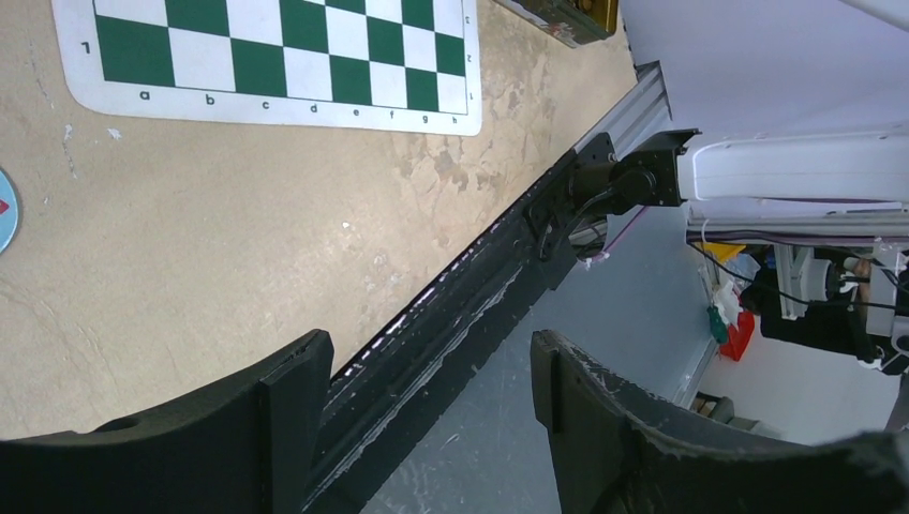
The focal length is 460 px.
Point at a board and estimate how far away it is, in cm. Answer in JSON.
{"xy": [329, 63], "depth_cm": 36.6}
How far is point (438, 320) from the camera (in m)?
0.457
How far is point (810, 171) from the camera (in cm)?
38.1
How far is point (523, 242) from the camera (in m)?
0.533
